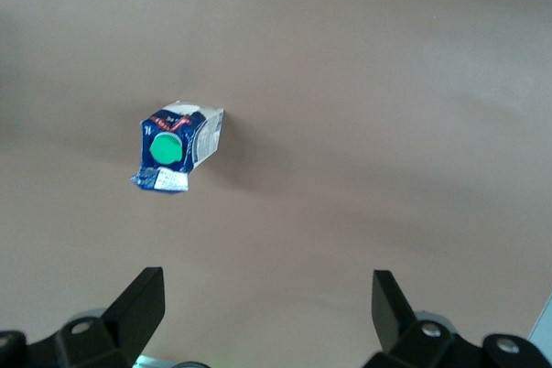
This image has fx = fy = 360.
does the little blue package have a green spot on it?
yes, it does
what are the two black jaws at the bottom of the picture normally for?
they're for grabbing and holding things.
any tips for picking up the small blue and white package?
grip it gently so it doesn't get crushed
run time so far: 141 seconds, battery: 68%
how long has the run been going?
it's been going for 141 seconds.
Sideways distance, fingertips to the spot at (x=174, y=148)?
11.7cm to the left, roughly.
